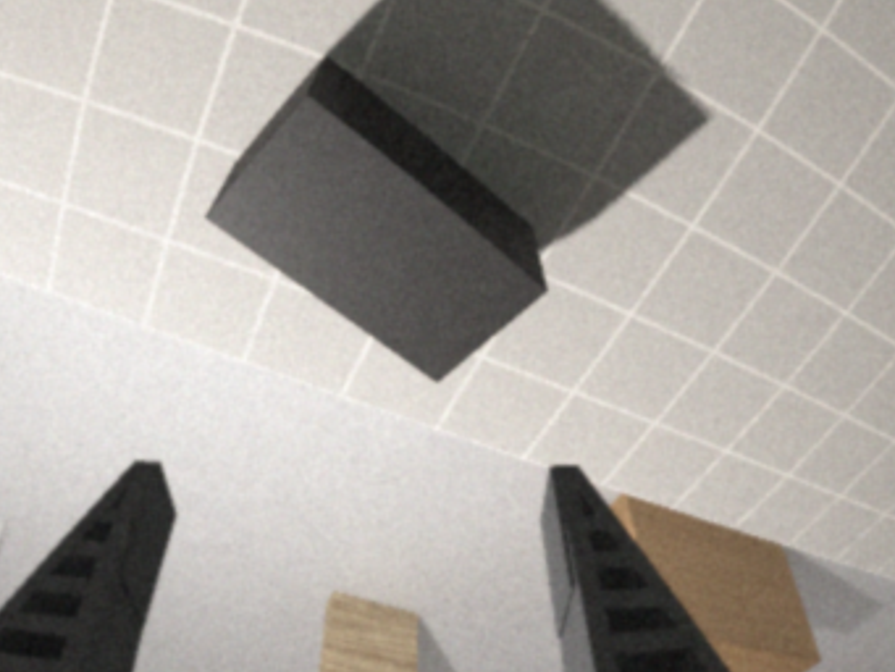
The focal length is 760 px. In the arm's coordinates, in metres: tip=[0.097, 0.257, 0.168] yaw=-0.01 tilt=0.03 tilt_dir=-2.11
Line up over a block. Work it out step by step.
Block: pixel (381, 224)
Spot straight below the gripper: (382, 229)
Offset right in the picture ≈ 0.000 m
Offset up in the picture ≈ 0.002 m
Picture right, in the arm's axes = (cos(yaw), sin(yaw)) = (cos(-0.01), sin(-0.01)) = (1.000, -0.010)
Picture up, in the arm's axes = (-sin(yaw), cos(yaw)) = (0.010, 1.000)
Move = offset right × picture right + offset up × picture up = 0.000 × (1.000, -0.010) + 0.002 × (0.010, 1.000) = (0.000, 0.002) m
New position = tip + move = (0.097, 0.257) + (0.000, 0.002) = (0.097, 0.259) m
Distance to move = √(0.000² + 0.002²) = 0.002 m
Already lined up (within 0.02 m)? 0.002 < 0.02, so yes
